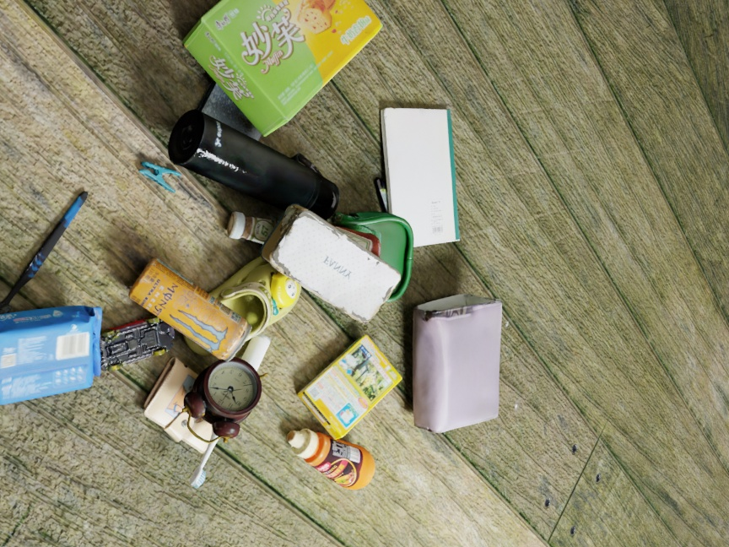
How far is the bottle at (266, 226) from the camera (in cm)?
102.5
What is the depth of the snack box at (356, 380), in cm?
112.9
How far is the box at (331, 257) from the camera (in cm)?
98.2
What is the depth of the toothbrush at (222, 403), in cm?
100.6
